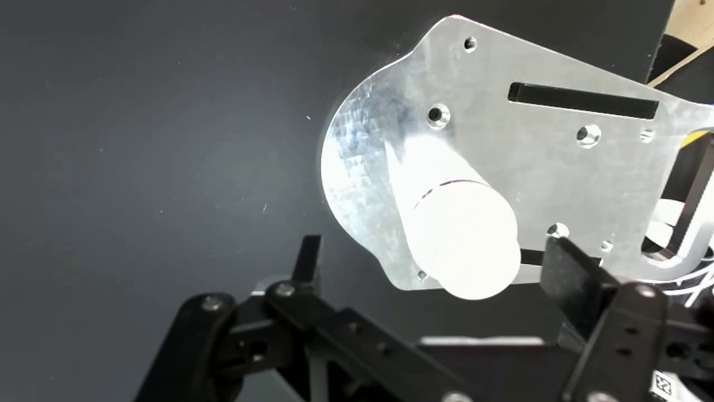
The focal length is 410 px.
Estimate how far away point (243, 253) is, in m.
0.317
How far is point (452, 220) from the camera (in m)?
0.195
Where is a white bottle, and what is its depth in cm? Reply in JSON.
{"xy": [457, 215], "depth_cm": 19.5}
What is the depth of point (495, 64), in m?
0.251
